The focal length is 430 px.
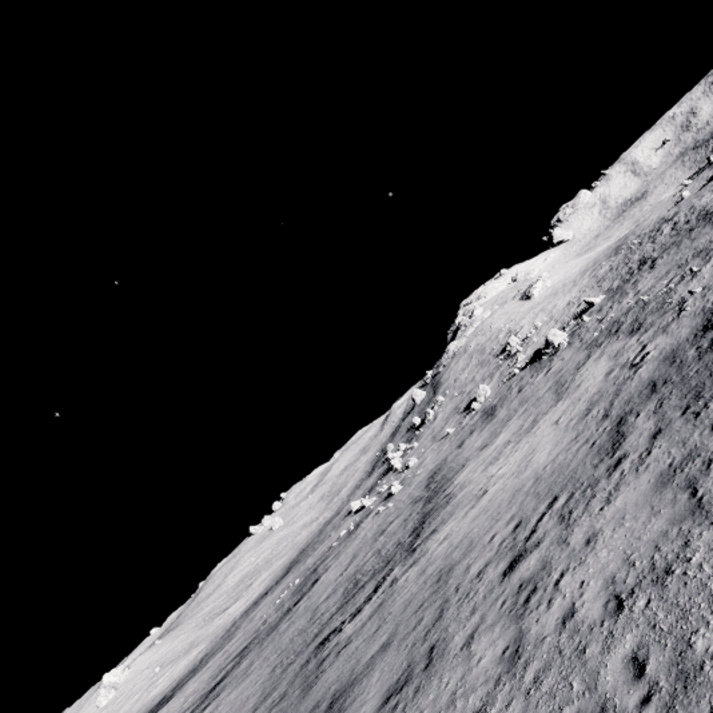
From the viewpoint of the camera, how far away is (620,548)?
8.08 meters

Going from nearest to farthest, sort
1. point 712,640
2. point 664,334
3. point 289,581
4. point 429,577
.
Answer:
point 712,640
point 429,577
point 664,334
point 289,581

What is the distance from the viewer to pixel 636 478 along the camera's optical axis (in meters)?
9.83

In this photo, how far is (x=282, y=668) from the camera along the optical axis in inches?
758

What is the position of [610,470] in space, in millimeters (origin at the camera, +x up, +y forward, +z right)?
(-2996, 11184, 6724)

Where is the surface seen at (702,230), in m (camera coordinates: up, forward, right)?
(8.62, 28.11, 23.74)

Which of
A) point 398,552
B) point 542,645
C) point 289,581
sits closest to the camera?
point 542,645

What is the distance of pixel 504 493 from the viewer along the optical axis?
1627 centimetres

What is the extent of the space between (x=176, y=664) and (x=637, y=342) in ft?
229

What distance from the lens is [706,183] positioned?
151ft

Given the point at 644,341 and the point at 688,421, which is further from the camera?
the point at 644,341

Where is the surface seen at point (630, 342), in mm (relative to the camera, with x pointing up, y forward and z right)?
(677, 20014, 13167)

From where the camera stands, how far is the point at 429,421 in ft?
213

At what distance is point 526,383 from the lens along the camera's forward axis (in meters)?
33.4

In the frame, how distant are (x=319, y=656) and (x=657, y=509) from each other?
13.9 meters

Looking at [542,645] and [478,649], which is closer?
[542,645]

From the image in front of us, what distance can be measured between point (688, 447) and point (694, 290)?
1285 cm

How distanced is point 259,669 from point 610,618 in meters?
21.1

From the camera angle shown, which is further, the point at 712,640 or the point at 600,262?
the point at 600,262

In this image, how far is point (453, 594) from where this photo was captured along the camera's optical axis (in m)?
12.1

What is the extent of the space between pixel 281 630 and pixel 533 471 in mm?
19409

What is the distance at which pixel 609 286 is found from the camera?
40.9 metres

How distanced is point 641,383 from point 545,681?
11708 mm
